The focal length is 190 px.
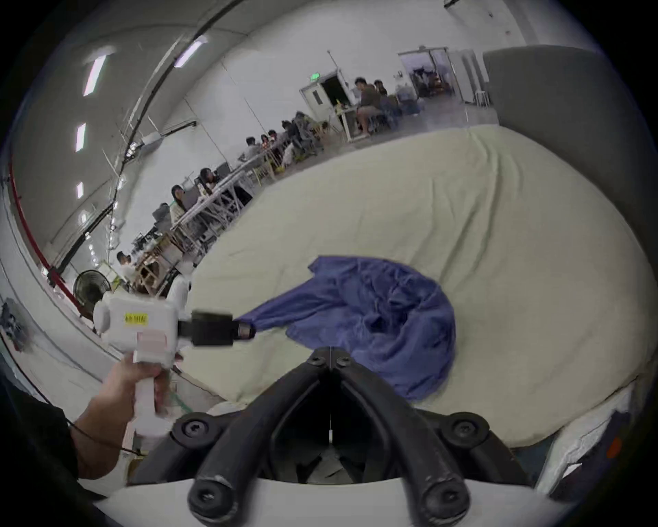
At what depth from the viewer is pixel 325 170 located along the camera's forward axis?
44.21 inches

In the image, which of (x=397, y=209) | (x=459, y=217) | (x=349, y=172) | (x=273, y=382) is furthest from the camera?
(x=349, y=172)

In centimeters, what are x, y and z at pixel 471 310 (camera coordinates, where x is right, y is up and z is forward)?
(23.3, -7.6, 25.7)

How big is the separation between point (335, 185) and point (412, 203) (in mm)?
449

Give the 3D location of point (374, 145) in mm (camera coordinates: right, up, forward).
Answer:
(299, 775, 1110)

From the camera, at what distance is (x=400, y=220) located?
48.9 centimetres

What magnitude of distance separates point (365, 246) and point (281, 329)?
0.280m

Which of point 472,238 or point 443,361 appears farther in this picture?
point 472,238

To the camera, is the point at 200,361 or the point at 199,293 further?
the point at 199,293

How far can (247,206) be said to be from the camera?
1.391 metres

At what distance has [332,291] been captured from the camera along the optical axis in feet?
1.371

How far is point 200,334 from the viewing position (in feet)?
0.764

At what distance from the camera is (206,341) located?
9.31 inches

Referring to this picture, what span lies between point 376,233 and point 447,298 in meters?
0.261

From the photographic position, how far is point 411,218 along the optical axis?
18.73 inches

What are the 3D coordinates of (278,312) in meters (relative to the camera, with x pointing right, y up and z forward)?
(-0.123, -0.116, 0.451)

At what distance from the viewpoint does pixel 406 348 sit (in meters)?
0.255

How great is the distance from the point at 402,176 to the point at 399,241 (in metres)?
0.372

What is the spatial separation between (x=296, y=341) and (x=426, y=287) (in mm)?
269

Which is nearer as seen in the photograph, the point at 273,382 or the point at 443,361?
the point at 443,361

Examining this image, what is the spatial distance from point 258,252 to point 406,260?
55.5cm

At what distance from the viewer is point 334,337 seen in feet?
1.116

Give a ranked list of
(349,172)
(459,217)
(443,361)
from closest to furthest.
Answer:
1. (443,361)
2. (459,217)
3. (349,172)
